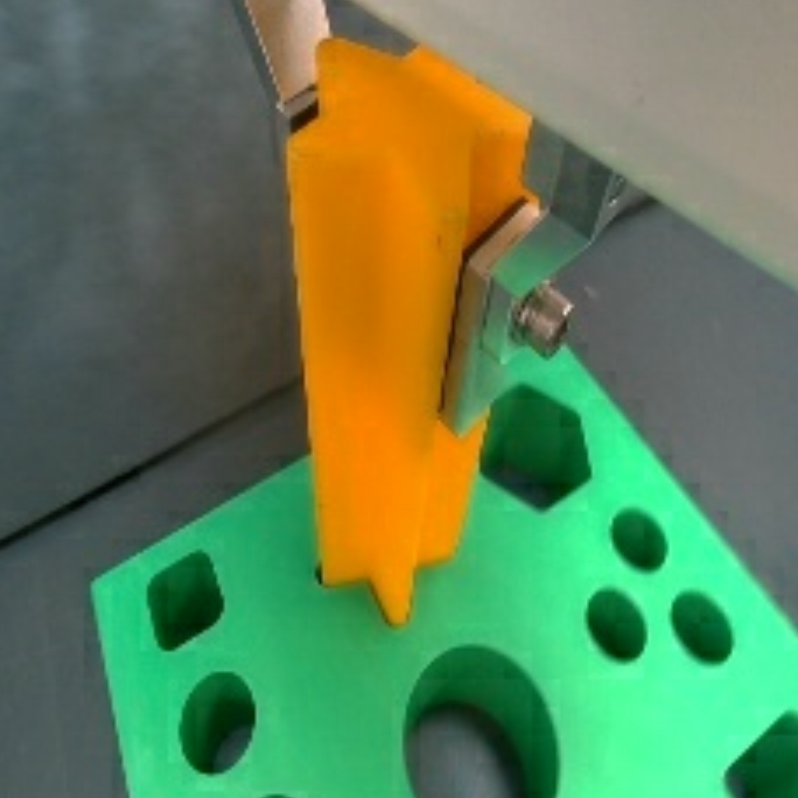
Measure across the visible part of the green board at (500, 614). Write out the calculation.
True span ~ 25.6 cm
Edge pixels: (99, 614), (778, 614)
Span in the image = 778 - 99 = 679 px
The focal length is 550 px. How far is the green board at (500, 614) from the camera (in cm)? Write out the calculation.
Distance = focal length * true span / span in the image = 550 * 25.6 / 679 = 20.7 cm
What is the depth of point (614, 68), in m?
0.067
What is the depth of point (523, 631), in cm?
20.2
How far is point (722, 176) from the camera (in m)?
0.064
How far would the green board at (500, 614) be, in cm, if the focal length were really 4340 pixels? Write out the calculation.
Distance = focal length * true span / span in the image = 4340 * 25.6 / 679 = 163.6 cm
